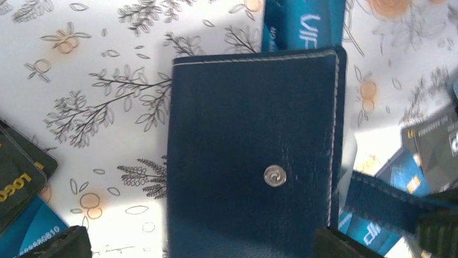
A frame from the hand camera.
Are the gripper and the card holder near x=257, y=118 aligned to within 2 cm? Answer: nope
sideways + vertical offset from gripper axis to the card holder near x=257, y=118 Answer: Go 0.023 m right and 0.034 m up.
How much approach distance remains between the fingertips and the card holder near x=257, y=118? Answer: Around 0.034 m forward.
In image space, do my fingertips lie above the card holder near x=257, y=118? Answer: Nope.
